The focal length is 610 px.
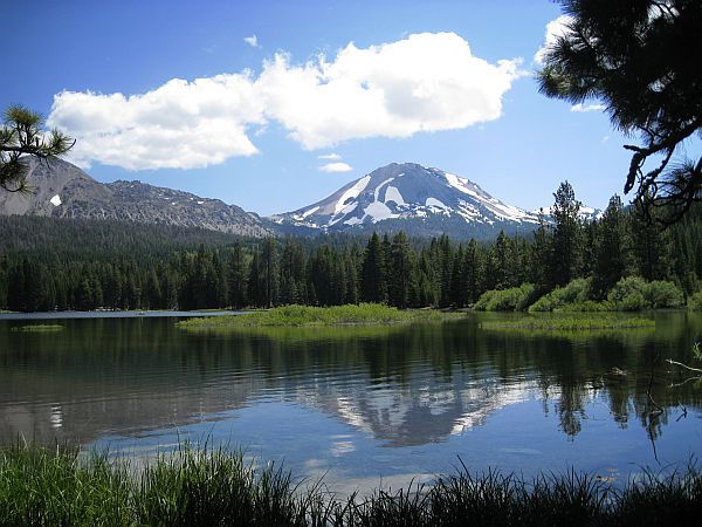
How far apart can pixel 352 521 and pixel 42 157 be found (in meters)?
6.50

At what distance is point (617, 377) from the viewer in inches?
1033

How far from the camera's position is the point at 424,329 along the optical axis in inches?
2500

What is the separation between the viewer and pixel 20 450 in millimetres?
10758

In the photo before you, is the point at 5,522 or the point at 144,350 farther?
the point at 144,350

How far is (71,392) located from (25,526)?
2093 cm

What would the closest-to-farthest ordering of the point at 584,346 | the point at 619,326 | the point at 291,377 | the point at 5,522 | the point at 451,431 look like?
the point at 5,522, the point at 451,431, the point at 291,377, the point at 584,346, the point at 619,326

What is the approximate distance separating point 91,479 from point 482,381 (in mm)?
21079

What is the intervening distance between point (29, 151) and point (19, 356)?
3998 centimetres

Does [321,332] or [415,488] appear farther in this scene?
[321,332]

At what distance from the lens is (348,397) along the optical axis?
81.2 ft

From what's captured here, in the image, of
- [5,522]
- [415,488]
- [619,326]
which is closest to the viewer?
[5,522]

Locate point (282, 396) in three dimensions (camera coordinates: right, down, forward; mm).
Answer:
(-2857, 5543, 25625)

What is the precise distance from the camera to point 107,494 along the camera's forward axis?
905 cm

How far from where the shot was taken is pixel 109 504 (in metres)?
8.72

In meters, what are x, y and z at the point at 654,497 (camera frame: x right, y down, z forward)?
(4.25, 3.27, 8.60)

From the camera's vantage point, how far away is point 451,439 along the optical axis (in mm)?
17344

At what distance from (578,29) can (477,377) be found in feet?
73.7

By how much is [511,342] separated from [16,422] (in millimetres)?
33266

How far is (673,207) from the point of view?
902 centimetres

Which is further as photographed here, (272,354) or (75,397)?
(272,354)

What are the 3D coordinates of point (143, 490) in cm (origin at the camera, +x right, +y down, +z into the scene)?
(-309, 337, 914)

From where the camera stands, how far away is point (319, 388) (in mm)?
27250
